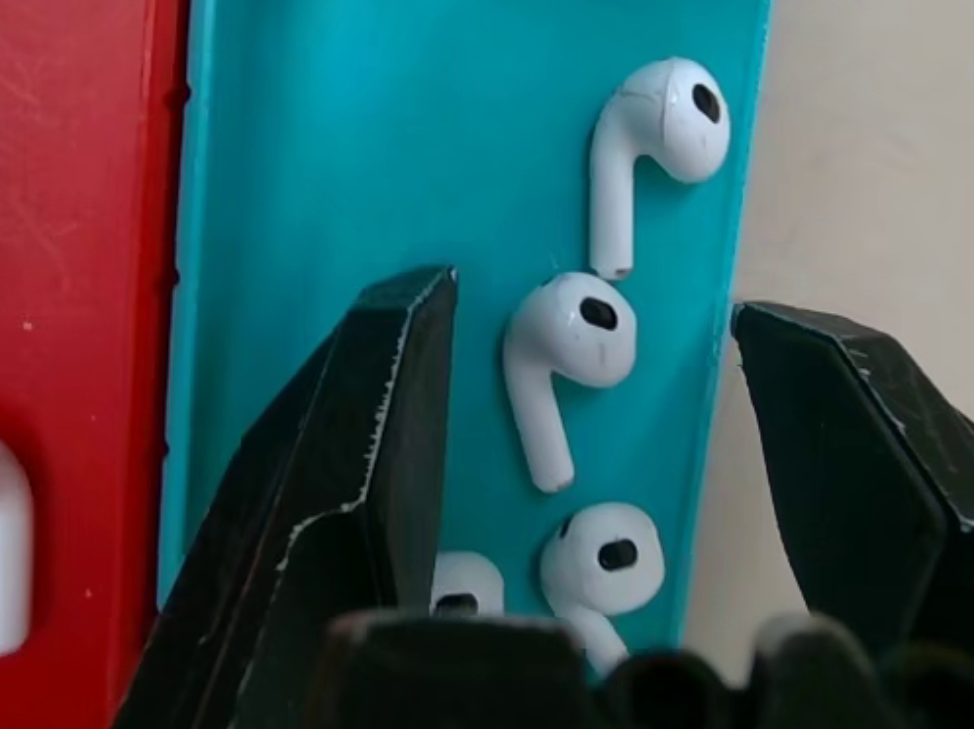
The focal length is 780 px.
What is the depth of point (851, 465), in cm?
7.3
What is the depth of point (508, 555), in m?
0.11
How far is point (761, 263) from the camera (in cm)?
11.5
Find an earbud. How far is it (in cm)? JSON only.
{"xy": [575, 330], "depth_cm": 9.9}
